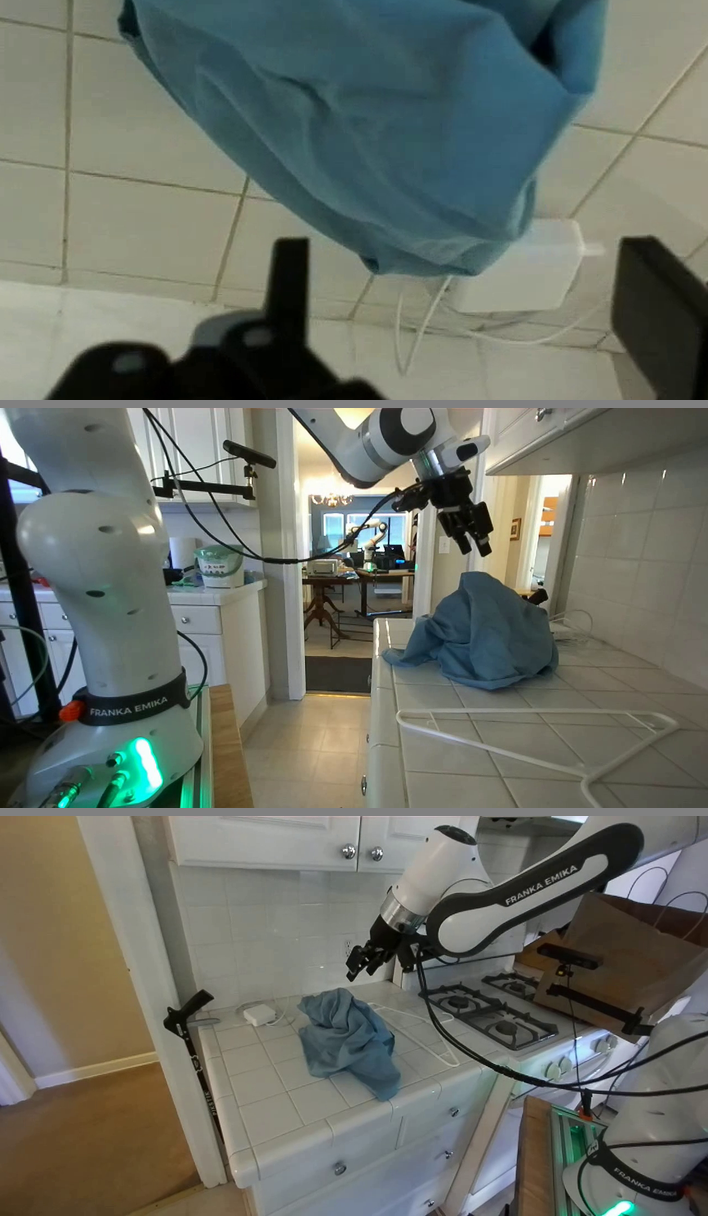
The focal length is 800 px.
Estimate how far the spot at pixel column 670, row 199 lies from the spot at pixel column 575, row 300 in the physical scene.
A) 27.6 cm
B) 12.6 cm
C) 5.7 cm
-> B
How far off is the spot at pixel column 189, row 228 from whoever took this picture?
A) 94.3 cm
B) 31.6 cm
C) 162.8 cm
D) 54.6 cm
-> D
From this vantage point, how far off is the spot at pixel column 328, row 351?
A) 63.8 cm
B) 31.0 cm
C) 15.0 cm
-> A
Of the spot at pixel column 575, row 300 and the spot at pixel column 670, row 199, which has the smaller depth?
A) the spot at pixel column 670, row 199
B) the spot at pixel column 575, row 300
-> A
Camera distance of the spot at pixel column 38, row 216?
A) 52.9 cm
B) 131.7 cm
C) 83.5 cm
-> A
